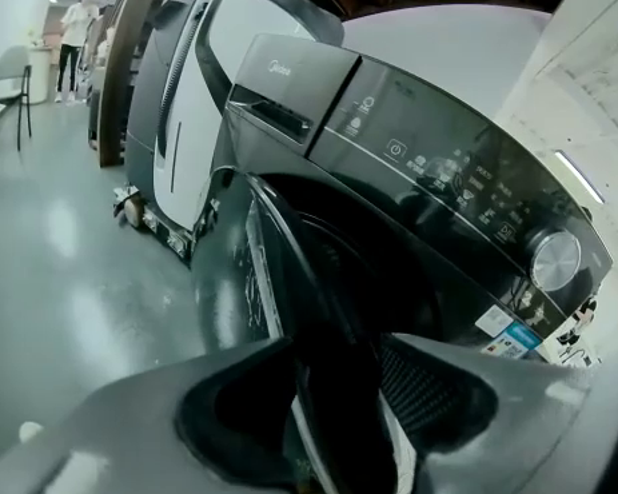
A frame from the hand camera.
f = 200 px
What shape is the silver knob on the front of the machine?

The silver knob is round.

Does the spot at (454, 130) appear deeper in the image than the spot at (280, 167)? (yes/no)

no

I need to know: is the spot at (304, 62) over 100mm from the camera? (yes/no)

yes

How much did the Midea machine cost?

I can't tell from the photo how much the Midea machine cost.

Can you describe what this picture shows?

It shows a tilted, wide-angle view of a dark Midea appliance with its round door open, the gripper's jaws in front of it, and a shiny grey-green floor with a person standing in the background.

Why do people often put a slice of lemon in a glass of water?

People often add lemon to give the water a fresh, slightly tangy flavor.

